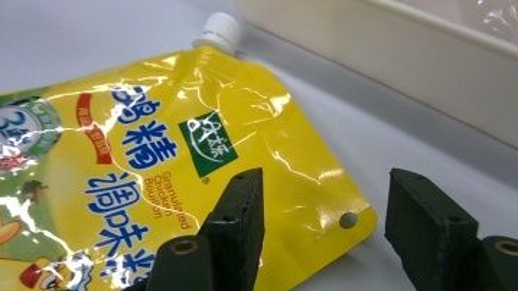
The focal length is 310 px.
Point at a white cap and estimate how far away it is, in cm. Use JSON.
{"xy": [220, 36], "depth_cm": 15.9}
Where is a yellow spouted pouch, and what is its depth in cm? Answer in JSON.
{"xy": [124, 143], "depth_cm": 14.3}
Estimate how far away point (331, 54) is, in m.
0.160
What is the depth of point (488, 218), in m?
0.124
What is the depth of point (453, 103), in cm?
13.4
